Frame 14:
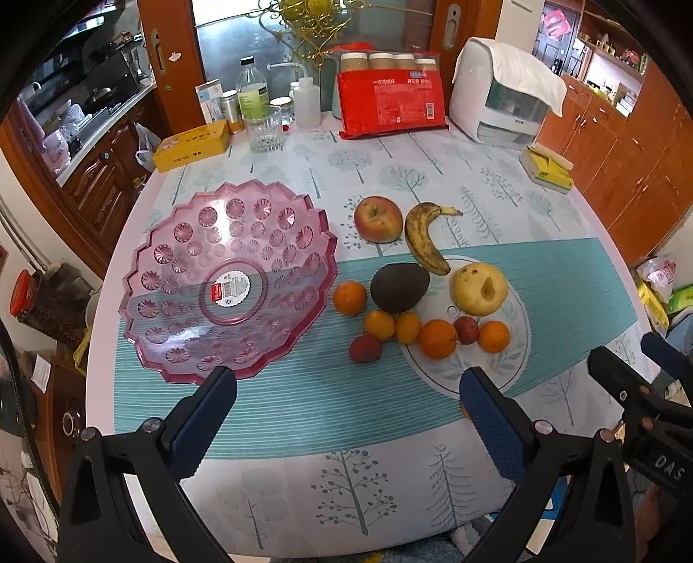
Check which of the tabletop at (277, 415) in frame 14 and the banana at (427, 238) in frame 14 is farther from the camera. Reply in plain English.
The banana is the farther one.
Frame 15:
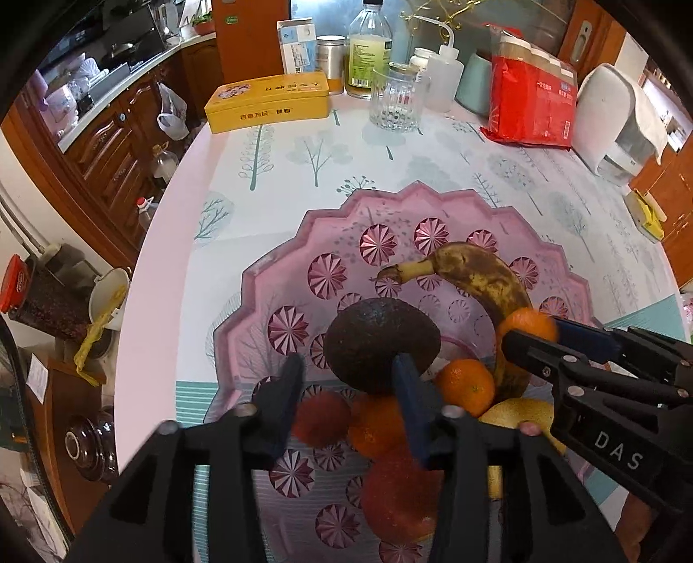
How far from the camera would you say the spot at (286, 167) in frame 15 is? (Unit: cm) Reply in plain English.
Roughly 27.7 centimeters.
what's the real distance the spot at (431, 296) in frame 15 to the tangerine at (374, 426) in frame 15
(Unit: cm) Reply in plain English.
Approximately 11.0 centimeters.
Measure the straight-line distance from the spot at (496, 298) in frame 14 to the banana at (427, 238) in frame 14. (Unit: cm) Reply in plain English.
I'd say 12.2 centimeters.
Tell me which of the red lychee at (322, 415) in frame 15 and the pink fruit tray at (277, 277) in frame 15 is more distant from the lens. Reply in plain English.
The more distant is the pink fruit tray.
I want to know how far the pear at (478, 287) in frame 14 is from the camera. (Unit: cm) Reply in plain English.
I'd estimate 28.4 centimeters.
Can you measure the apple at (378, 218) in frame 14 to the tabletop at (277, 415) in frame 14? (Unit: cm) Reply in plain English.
~26.4 centimeters
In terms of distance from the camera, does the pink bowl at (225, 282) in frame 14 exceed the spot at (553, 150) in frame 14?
No.
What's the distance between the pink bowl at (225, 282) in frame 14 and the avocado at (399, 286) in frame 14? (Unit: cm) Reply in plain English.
Around 22.3 centimeters, point to point.
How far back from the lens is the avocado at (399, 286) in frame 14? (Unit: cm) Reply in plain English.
The camera is 28.7 centimeters from the avocado at (399, 286) in frame 14.
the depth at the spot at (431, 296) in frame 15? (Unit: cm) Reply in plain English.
Close to 20.1 centimeters.
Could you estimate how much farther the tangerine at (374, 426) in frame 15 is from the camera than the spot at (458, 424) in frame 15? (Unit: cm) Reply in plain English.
Estimated 6.6 centimeters.
